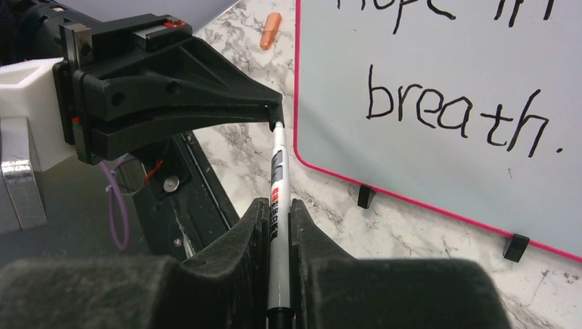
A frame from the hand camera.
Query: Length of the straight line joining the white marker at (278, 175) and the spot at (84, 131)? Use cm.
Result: 11.0 centimetres.
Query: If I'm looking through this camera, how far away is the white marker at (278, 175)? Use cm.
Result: 15.9 centimetres.
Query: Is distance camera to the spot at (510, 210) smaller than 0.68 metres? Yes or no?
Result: Yes.
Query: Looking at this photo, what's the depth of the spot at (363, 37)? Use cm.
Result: 28.8 centimetres.
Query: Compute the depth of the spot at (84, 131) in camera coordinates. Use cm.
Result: 16.3 centimetres.
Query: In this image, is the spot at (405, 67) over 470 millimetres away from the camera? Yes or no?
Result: No.
